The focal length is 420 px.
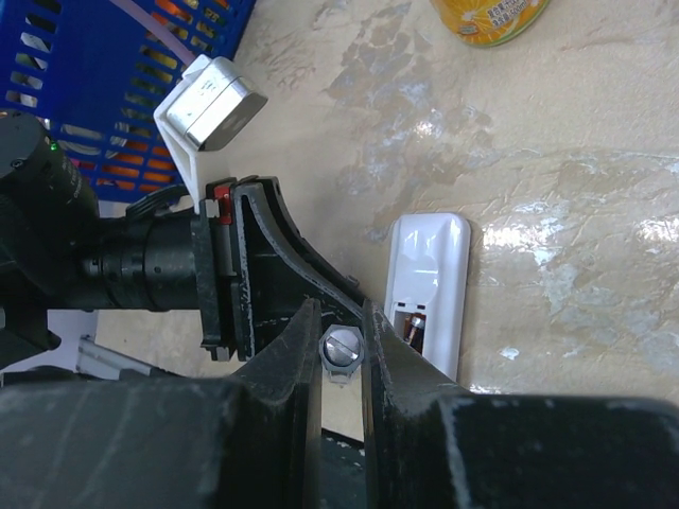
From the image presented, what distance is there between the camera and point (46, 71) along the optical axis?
1.163ft

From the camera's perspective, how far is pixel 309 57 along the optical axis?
14.55 inches

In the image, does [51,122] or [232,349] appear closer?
[232,349]

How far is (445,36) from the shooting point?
0.274 meters

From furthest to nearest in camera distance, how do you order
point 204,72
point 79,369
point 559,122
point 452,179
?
point 79,369
point 452,179
point 559,122
point 204,72

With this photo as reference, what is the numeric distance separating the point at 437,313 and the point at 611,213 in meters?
0.098

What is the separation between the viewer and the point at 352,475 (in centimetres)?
27.4

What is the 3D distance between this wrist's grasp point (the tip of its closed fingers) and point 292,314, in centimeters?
9.4

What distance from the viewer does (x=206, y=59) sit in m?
0.201

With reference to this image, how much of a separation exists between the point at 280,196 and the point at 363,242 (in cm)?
6.8

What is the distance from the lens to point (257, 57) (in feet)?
1.408

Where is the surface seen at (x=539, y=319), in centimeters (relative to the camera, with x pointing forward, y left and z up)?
(21.2, -9.8, -3.0)

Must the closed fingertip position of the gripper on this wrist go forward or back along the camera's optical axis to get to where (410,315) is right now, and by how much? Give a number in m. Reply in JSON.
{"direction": "forward", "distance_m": 0.091}

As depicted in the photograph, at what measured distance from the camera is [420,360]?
0.092 m

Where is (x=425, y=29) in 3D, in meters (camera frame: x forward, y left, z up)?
(0.286, -0.054, 0.160)

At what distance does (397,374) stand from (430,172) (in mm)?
206

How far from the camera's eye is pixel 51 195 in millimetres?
191

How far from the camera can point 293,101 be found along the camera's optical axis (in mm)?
377

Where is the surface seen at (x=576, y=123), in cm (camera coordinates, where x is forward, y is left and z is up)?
(21.2, -11.7, 7.1)

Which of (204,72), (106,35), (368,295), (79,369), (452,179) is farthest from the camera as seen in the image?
(79,369)

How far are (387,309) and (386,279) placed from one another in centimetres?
3.0

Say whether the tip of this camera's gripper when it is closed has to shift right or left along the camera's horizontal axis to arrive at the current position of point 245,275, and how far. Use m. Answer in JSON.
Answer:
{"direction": "left", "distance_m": 0.053}

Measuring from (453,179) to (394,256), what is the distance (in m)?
0.059

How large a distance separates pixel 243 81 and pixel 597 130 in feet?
0.577

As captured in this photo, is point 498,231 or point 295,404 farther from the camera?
point 498,231

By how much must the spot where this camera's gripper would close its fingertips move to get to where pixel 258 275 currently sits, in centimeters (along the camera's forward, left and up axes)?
(8.0, 4.8, 1.0)

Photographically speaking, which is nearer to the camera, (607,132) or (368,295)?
(607,132)
